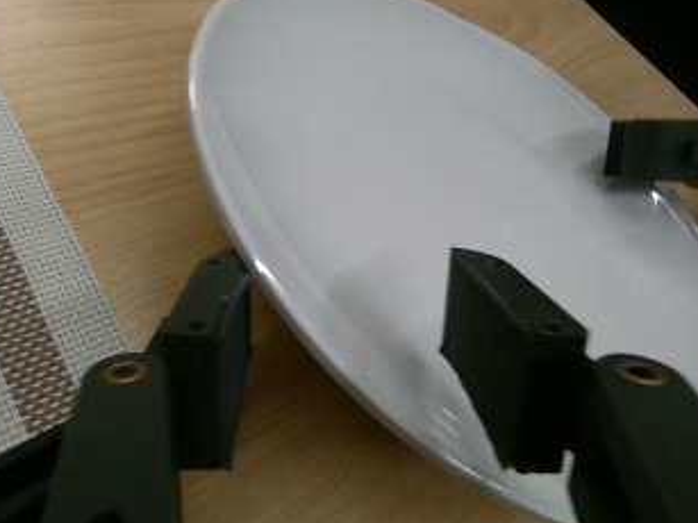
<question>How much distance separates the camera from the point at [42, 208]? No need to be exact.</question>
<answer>It's roughly 0.12 m from the lens.</answer>
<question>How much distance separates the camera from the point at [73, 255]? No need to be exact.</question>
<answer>It's roughly 0.12 m from the lens.</answer>
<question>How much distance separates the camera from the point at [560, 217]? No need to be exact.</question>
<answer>It's roughly 0.20 m from the lens.</answer>
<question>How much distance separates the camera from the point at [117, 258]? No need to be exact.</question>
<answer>It's roughly 0.12 m from the lens.</answer>
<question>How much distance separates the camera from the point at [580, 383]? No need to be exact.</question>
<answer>It's roughly 0.07 m from the lens.</answer>
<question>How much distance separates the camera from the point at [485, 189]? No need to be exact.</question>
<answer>It's roughly 0.19 m from the lens.</answer>
